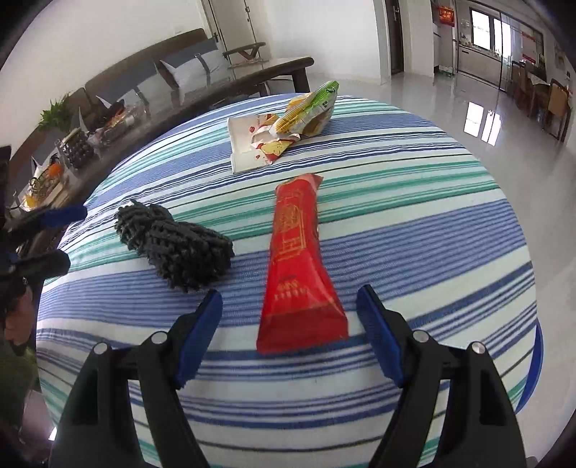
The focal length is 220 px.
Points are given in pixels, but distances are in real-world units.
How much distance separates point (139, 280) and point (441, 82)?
3558mm

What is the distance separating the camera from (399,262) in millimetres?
127

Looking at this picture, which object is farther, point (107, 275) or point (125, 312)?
point (107, 275)

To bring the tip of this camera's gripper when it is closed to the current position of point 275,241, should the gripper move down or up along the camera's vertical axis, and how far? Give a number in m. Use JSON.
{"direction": "up", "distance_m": 0.035}

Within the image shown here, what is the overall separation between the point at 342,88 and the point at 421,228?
7.329ft

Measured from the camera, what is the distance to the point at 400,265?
4.95 inches

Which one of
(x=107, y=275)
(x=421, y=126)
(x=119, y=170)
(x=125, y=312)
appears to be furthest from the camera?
(x=119, y=170)

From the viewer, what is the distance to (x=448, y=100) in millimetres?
1456

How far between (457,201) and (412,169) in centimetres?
5.5

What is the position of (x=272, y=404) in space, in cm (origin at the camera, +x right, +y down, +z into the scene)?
(-0.8, 8.4, 8.9)

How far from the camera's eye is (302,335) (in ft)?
0.299

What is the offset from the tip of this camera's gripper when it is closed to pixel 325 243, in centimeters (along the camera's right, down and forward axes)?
(2.4, -3.4, 1.8)

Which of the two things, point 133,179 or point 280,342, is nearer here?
point 280,342

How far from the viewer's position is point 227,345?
0.374ft

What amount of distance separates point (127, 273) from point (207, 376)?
5.10 inches

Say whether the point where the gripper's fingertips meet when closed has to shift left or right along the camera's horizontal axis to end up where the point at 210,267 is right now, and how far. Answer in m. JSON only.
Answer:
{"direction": "left", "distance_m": 0.051}

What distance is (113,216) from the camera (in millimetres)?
238

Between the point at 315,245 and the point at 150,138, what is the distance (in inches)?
20.37

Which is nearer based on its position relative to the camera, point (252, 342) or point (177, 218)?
point (252, 342)

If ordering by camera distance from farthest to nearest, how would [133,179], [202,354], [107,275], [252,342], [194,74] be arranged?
[194,74] > [133,179] > [107,275] > [252,342] > [202,354]

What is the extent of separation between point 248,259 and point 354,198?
0.094 metres

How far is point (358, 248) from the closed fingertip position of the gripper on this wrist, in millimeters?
55

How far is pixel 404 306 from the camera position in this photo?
0.109 metres

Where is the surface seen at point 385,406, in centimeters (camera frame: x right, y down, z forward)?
(4.8, 8.3, 7.8)

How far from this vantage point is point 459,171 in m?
0.170

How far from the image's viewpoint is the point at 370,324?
94mm

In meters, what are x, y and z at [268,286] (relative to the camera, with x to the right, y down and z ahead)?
(-0.010, 0.023, 0.107)
